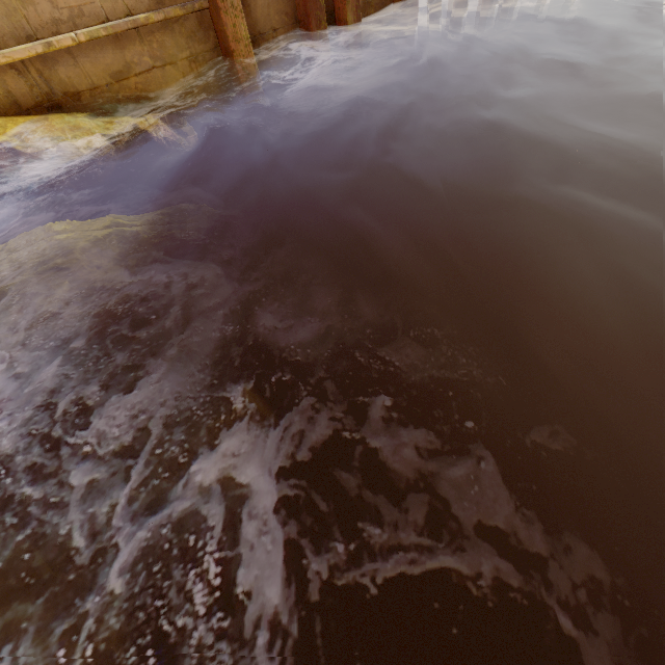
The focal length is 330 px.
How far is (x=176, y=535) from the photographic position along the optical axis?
1.68m

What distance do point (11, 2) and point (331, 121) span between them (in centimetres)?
444

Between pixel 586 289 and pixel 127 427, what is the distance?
3607 mm

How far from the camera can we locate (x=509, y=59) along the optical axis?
6867 millimetres

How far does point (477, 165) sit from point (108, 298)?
14.6 ft

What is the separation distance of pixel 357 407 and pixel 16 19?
21.4 feet

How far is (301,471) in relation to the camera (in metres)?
2.08

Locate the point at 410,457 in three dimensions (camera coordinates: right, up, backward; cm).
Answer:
(49, -78, -208)

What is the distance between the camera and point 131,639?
143cm

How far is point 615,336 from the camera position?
7.95 feet

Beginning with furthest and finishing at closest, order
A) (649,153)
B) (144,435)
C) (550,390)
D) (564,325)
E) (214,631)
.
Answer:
(649,153)
(564,325)
(550,390)
(144,435)
(214,631)

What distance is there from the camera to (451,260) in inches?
126

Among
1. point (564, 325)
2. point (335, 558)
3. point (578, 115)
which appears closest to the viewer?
point (335, 558)

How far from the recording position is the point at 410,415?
2256mm

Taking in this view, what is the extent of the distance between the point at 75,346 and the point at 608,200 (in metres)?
5.17

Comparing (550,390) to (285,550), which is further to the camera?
(550,390)

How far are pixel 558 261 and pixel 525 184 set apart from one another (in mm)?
1393

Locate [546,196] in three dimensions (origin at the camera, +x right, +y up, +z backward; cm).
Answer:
(233, 148, -363)

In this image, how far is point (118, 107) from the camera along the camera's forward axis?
5.36 m

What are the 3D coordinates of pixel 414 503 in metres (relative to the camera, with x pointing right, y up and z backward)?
(0.47, -0.98, -1.91)

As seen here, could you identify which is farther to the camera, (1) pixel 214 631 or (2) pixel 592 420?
(2) pixel 592 420

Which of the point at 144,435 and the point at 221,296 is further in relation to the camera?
the point at 221,296

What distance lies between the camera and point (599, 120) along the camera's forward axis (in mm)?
4609
